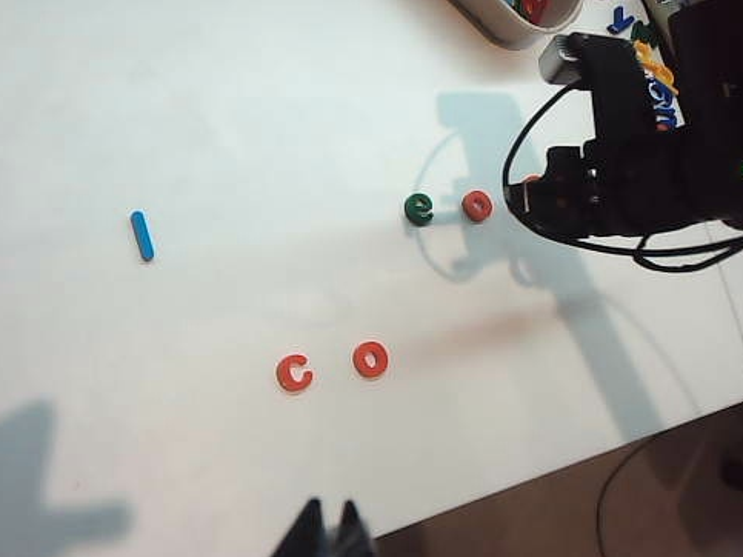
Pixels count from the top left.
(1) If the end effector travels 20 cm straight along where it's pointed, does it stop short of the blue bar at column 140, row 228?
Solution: Yes.
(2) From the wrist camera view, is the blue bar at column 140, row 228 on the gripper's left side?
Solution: Yes.
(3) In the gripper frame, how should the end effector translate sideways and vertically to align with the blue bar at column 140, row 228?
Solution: Left: 15.4 cm, down: 12.3 cm.
